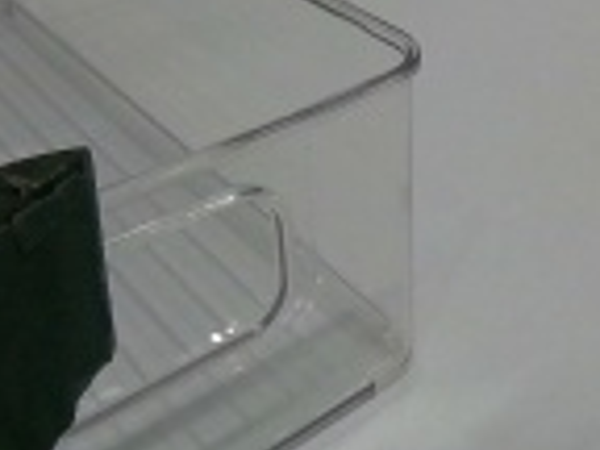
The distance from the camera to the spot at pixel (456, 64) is 311 millimeters.
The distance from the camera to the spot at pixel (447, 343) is 210 millimeters.
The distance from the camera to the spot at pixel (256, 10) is 200 millimeters.
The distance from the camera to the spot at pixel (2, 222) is 81 millimeters.
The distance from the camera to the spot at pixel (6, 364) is 80 millimeters.
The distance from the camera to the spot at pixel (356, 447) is 191 millimeters.
